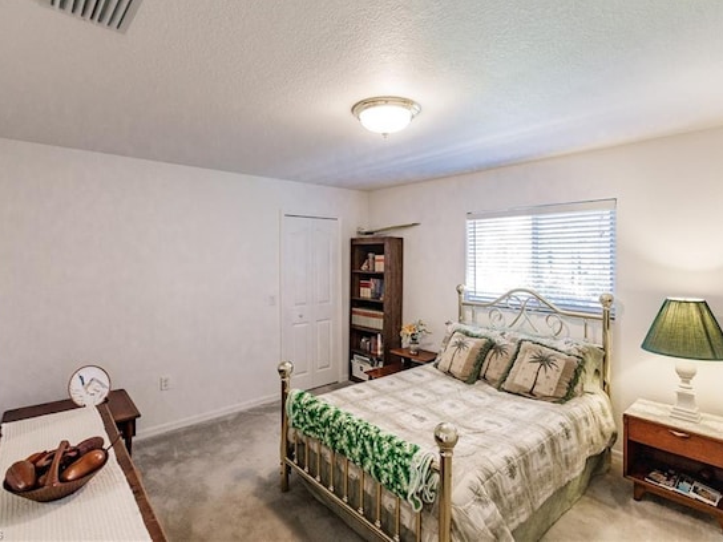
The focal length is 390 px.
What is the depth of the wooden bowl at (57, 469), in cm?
126.4
